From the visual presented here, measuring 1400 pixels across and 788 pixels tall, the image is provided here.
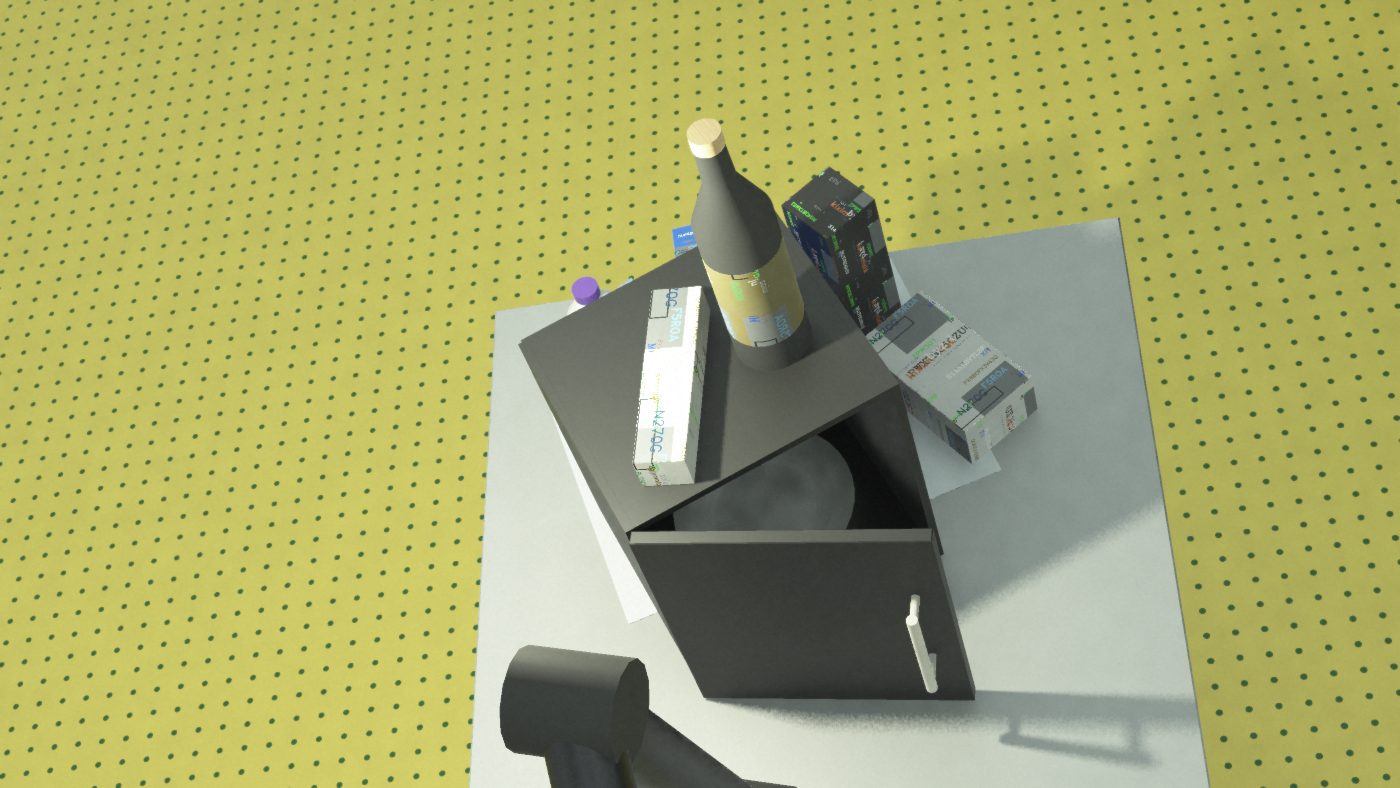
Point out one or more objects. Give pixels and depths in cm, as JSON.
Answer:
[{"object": "box", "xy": [845, 245], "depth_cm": 232.1}]

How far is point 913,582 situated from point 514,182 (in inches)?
69.73

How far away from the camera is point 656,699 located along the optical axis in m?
2.254

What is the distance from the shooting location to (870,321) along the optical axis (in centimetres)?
243.6

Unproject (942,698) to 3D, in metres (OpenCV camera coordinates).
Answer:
(0.242, 0.304, 2.172)

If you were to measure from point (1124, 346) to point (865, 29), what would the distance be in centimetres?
137.8

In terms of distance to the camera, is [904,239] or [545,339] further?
[904,239]

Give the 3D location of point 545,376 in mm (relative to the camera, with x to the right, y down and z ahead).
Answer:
(-151, -17, 2125)

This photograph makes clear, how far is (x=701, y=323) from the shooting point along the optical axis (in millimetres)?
2084

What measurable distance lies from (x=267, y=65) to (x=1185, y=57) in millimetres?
1614

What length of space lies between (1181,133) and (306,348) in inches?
55.89

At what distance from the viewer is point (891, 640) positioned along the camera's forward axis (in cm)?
208.4

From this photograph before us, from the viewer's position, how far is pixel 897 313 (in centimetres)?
238.7

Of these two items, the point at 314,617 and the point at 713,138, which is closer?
the point at 713,138

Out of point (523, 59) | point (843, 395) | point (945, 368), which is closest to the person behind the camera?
point (843, 395)

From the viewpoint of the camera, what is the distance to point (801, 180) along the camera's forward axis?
3463 millimetres

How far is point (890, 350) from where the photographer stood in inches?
92.92

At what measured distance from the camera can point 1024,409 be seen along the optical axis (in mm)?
2333
